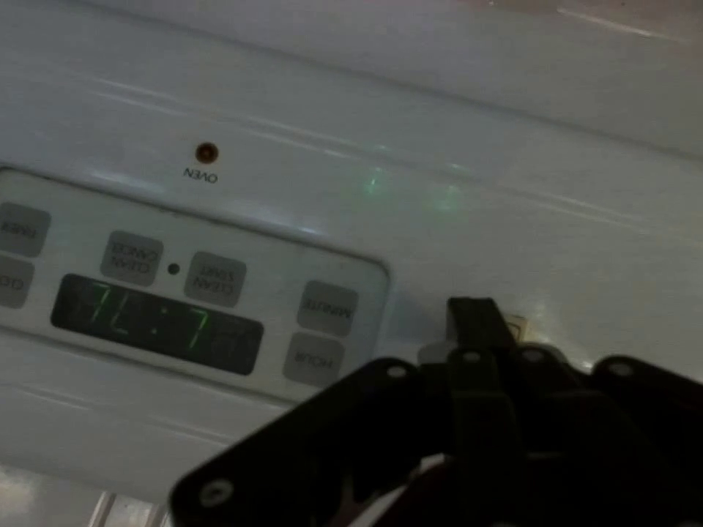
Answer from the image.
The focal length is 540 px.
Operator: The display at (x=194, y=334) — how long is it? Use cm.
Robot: roughly 7.1 cm
